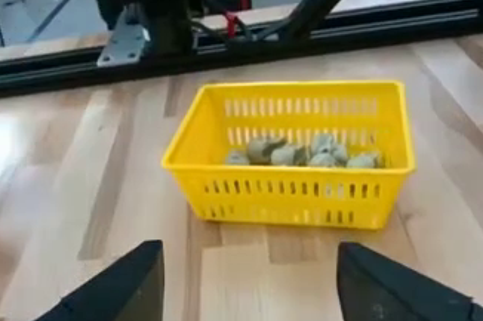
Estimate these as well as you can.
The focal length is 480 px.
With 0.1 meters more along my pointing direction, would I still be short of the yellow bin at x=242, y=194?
Yes.
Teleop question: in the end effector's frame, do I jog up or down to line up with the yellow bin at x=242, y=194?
Down.
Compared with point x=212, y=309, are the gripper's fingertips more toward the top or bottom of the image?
Top.
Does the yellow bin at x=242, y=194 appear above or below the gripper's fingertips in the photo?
Above.
